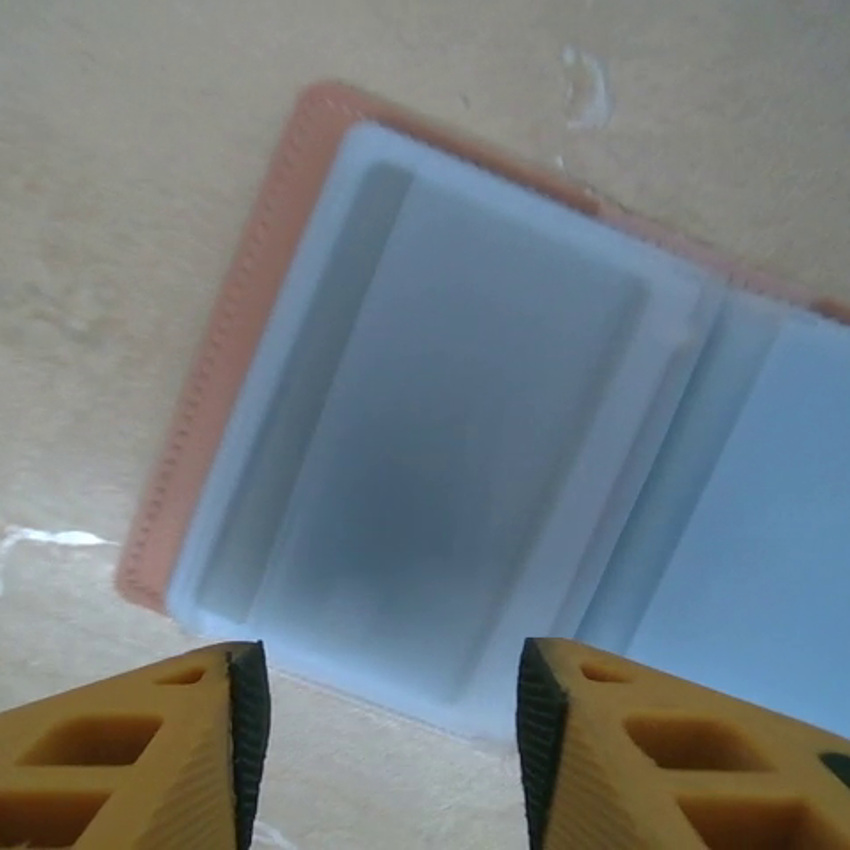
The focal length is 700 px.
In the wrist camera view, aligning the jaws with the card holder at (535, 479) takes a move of 3 cm right and 0 cm up.
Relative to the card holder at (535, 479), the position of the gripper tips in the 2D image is lower.
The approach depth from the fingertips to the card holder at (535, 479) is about 5 cm.
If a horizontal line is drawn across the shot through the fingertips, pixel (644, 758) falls below it.
